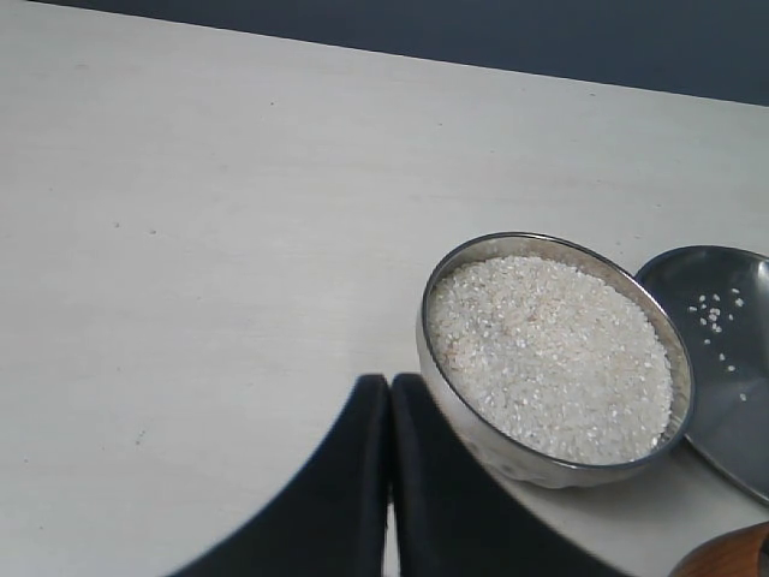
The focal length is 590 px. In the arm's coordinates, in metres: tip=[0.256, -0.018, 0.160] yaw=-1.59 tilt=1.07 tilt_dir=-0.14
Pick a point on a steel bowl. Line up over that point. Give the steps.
Steel bowl: pixel (481, 429)
Where the gripper would land: below the picture
Gap right in the picture ≈ 0.065 m
Gap up in the picture ≈ 0.051 m
Picture right, in the arm's axes = (cos(yaw), sin(yaw)) = (cos(-1.59), sin(-1.59)) = (-0.019, -1.000)
Picture up, in the arm's axes = (-sin(yaw), cos(yaw)) = (1.000, -0.019)
Move = gap right · picture right + gap up · picture up = 0.065 · (-0.019, -1.000) + 0.051 · (1.000, -0.019) = (0.050, -0.066) m
Goal = tip + move = (0.256, -0.018) + (0.050, -0.066) = (0.306, -0.084) m
Length of the move = √(0.050² + (-0.066)²) = 0.083 m
Lined up already (within 0.02 m)? 0.083 ≥ 0.02, so no
